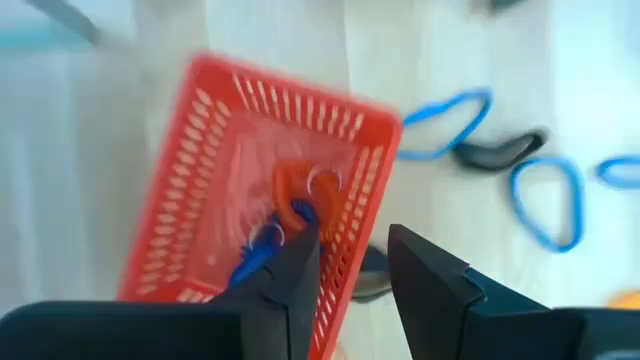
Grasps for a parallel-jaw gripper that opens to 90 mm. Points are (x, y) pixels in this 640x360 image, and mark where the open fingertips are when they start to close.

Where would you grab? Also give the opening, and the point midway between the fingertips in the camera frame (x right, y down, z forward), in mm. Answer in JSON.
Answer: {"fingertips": [[492, 125], [497, 187]], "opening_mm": 42, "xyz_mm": [117, -18, 218]}

